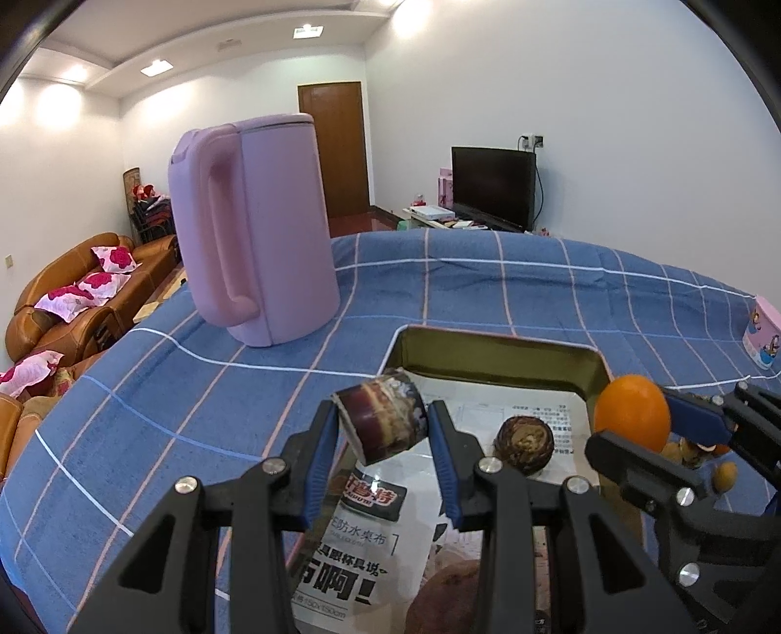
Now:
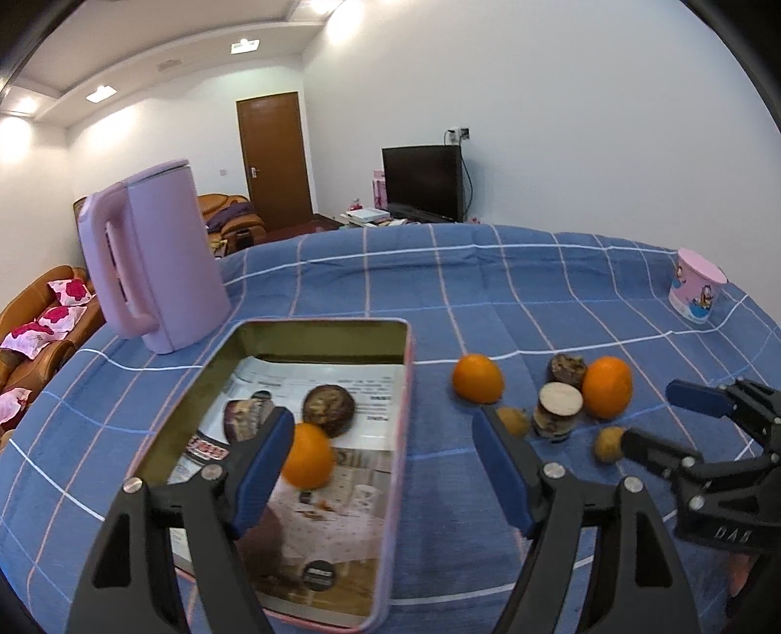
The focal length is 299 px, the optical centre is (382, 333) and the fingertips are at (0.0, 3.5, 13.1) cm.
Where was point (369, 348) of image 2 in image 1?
[547, 373]
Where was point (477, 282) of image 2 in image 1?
[605, 307]
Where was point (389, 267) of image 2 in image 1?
[524, 280]
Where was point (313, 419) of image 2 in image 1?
[520, 457]
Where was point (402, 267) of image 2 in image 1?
[538, 282]
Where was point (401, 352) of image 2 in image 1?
[582, 381]
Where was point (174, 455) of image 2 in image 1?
[331, 503]
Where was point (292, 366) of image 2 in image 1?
[453, 385]
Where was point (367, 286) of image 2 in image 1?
[505, 296]
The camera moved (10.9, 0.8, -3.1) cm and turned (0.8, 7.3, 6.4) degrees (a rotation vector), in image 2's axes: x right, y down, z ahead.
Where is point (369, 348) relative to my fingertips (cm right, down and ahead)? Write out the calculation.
Match in image 1: (547, 373)
Lens distortion: too large to triangulate
Estimated depth ≈ 24.0 cm
Right of the camera = (x − centre x) × depth ÷ focal length = (369 − 382) × 24.0 ÷ 299 = -1.0 cm
Down from the camera = (y − centre y) × depth ÷ focal length = (348 − 333) × 24.0 ÷ 299 = 1.2 cm
Offset = (right, down, depth) − fingertips = (-1.0, 1.2, 24.0) − (0.0, 3.5, 13.1) = (-1.0, -2.3, 10.9) cm
Is that point where the fingertips would close? no
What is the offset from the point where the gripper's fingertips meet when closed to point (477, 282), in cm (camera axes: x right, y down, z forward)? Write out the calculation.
Match in image 1: (605, 307)
Lens distortion: too large to triangulate
Estimated depth ≈ 34.5 cm
Right of the camera ≈ 11.5 cm
Down from the camera ≈ -6.2 cm
Offset = (right, down, depth) − fingertips = (11.5, -6.2, 34.5) − (0.0, 3.5, 13.1) = (11.5, -9.7, 21.4) cm
Is that point where the fingertips would close? no
